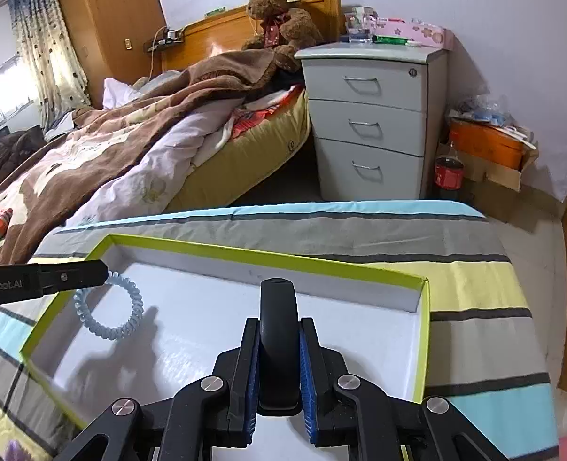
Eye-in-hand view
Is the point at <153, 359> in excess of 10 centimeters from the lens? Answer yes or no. Yes.
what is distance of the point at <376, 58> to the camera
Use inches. 25.7 inches.
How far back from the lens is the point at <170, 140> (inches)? About 25.2 inches from the camera.
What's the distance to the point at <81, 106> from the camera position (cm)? It's 197.1 centimeters away.
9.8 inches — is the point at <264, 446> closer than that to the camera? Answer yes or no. Yes.
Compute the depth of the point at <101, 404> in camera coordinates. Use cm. It's 14.5 centimeters away.
